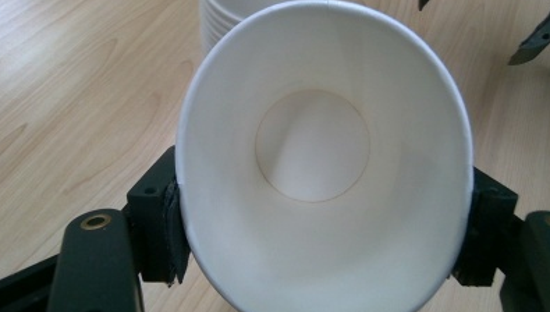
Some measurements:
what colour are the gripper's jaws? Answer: black
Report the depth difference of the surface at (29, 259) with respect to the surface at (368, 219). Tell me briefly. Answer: Approximately 9.2 centimeters.
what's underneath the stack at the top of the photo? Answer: the stack is sitting on a wood-grain surface.
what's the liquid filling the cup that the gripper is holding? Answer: there's no liquid in it, the cup in the gripper is empty.
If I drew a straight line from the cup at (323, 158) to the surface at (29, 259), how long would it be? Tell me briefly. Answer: Close to 19.3 centimeters.
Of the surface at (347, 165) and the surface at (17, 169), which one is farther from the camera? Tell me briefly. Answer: Probably the surface at (17, 169).
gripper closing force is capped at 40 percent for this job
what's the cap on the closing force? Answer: 40 percent
